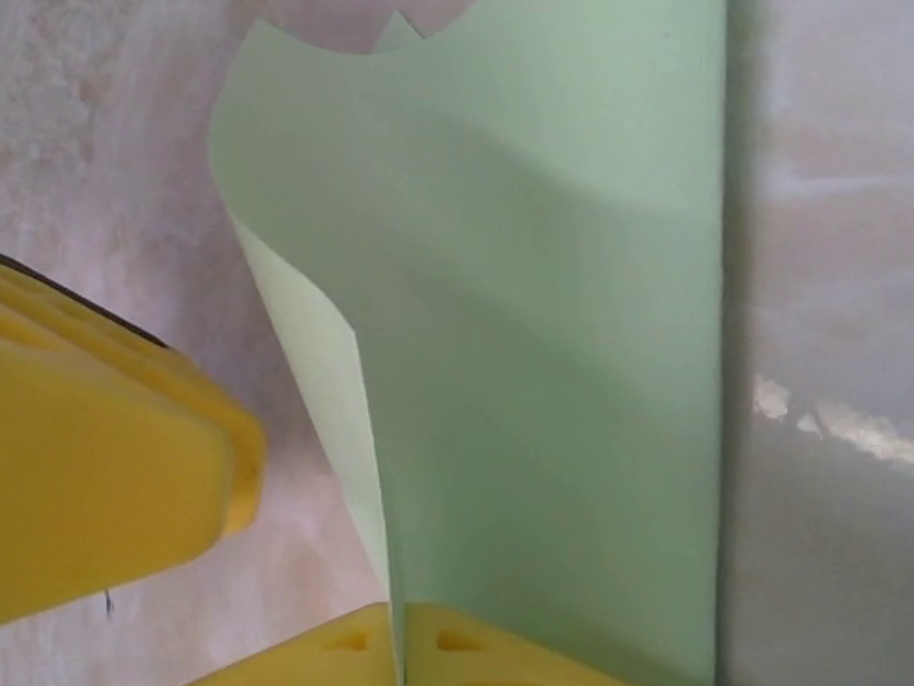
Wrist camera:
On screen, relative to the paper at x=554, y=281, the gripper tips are lower.
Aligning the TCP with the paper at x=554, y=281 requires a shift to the right.
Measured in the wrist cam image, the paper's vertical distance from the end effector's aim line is 4 cm up.
